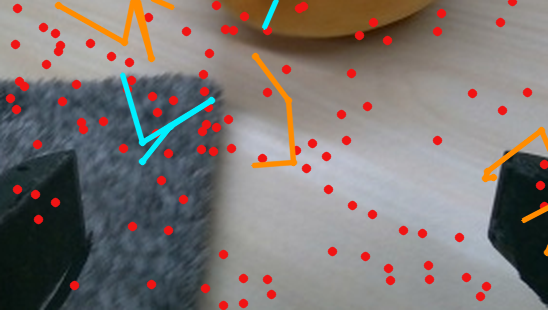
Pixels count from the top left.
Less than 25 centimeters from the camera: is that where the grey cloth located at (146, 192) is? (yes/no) Yes
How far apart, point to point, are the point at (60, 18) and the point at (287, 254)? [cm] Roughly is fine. 19 centimeters
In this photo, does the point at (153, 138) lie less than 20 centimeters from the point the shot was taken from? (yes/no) Yes
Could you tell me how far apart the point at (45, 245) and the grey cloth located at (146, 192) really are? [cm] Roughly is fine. 8 centimeters
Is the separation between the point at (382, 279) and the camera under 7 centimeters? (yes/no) No
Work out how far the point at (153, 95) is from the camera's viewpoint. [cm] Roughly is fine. 16 centimeters
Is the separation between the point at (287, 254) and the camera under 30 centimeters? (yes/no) Yes
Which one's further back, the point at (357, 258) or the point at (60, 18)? The point at (60, 18)
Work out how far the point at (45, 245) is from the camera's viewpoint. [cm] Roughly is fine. 7 centimeters
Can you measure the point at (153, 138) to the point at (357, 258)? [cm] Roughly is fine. 9 centimeters
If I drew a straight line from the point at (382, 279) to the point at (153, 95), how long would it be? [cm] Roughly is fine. 11 centimeters
